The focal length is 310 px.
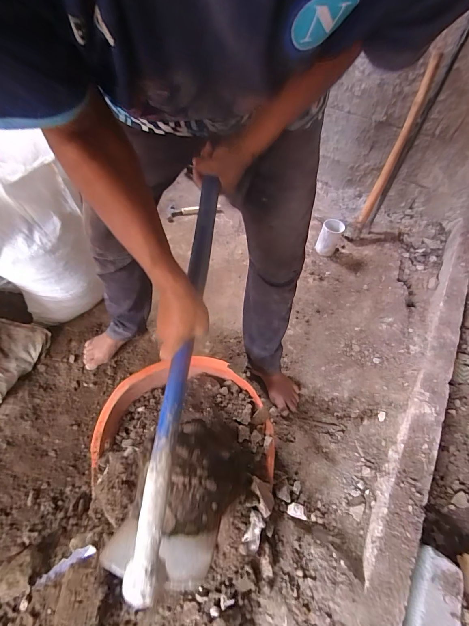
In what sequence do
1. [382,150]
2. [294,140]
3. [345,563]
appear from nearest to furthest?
1. [294,140]
2. [345,563]
3. [382,150]

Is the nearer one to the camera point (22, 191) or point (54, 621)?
point (54, 621)

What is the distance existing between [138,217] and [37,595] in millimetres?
739

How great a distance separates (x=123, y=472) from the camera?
667 millimetres

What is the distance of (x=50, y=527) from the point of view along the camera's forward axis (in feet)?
2.393

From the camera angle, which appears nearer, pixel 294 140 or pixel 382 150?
pixel 294 140

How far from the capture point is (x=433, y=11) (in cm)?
21.9

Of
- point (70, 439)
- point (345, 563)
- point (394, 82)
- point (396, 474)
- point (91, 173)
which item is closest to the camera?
point (91, 173)

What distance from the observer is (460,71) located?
3.530ft

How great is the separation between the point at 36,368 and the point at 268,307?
0.737 m

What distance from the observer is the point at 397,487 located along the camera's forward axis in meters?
0.744

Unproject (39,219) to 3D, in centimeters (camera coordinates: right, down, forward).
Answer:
(-50.8, -24.2, 81.2)

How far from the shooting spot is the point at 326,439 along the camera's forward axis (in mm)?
884

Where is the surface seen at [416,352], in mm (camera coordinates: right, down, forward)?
(594, 129, 1015)

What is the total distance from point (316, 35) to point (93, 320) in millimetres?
1041

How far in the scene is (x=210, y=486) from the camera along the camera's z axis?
61.8 cm

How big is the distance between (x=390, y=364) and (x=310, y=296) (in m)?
0.377

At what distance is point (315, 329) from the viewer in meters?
1.111

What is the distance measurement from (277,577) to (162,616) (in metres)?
0.243

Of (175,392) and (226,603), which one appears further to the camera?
(226,603)

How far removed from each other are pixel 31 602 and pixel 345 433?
0.793 metres

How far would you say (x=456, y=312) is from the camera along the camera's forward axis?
1059 mm

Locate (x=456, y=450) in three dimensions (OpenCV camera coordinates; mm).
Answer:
(660, 410, 928)
